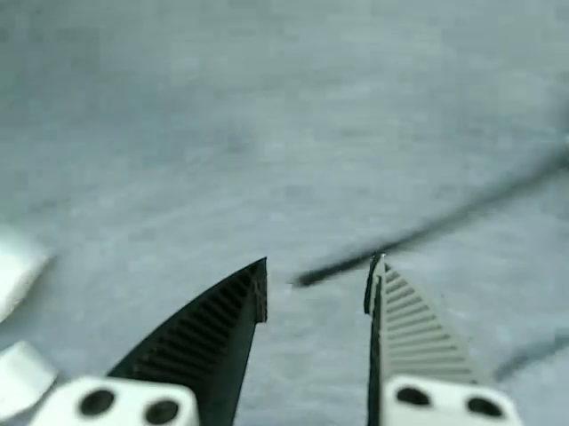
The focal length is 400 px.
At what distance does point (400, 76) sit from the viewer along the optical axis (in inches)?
5.71

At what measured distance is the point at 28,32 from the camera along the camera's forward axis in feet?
0.46

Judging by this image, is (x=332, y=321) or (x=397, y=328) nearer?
(x=397, y=328)

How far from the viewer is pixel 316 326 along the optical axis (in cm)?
20.4

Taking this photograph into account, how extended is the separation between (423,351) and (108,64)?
138mm

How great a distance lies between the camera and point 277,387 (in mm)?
226

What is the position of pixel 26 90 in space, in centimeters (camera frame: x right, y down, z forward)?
(-9.6, -4.6, 15.0)

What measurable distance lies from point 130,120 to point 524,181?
158 millimetres

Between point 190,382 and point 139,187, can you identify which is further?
point 139,187

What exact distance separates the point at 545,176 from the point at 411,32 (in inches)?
3.21

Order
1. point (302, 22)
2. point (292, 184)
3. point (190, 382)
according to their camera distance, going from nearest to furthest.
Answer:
point (190, 382) → point (302, 22) → point (292, 184)

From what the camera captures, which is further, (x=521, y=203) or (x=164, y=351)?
(x=521, y=203)

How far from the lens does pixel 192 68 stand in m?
0.14

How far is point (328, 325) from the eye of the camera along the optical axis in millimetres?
203

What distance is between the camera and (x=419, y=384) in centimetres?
7.6

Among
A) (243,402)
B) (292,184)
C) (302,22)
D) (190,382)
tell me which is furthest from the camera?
(243,402)

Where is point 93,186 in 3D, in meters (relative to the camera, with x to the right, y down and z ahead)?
(-0.079, -0.011, 0.169)

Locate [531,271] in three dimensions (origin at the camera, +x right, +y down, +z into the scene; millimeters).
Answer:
(114, 27, 185)

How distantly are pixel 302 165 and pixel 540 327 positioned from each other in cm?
14.9

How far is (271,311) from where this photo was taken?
0.20 m

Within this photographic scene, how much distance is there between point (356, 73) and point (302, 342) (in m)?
0.14

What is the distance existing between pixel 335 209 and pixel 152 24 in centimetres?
9.8

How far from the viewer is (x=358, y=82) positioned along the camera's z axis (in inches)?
5.77
